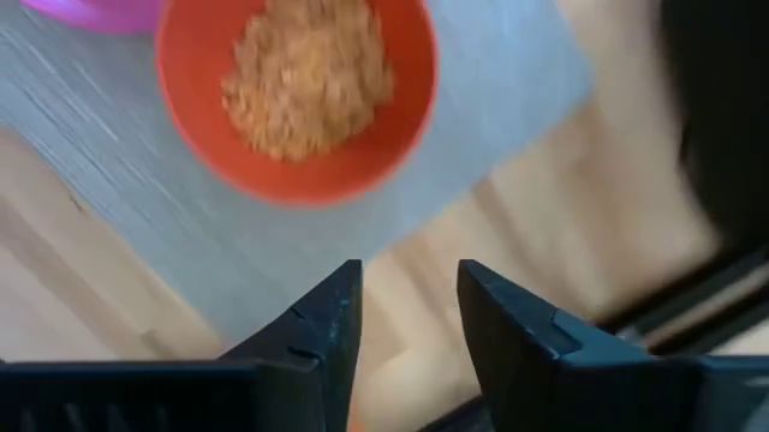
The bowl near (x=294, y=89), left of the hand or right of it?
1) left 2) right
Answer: 1
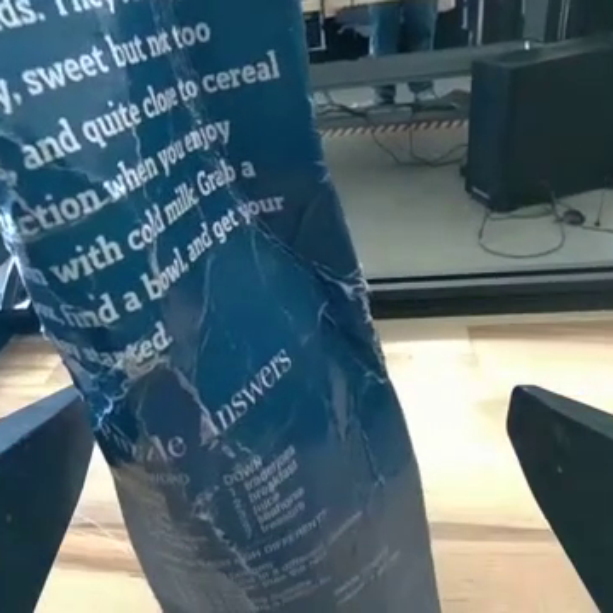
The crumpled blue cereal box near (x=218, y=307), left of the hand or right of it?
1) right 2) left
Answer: 2
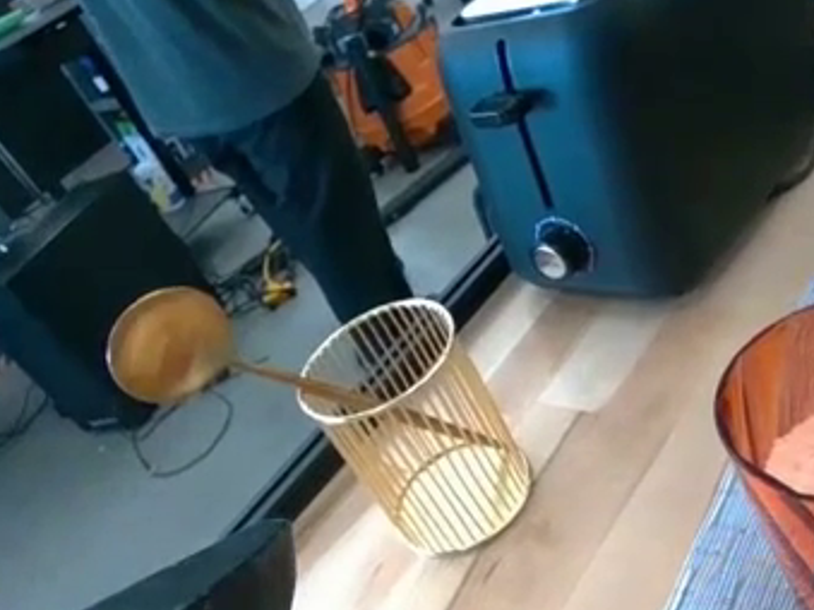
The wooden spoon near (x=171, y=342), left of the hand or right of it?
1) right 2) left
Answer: 2
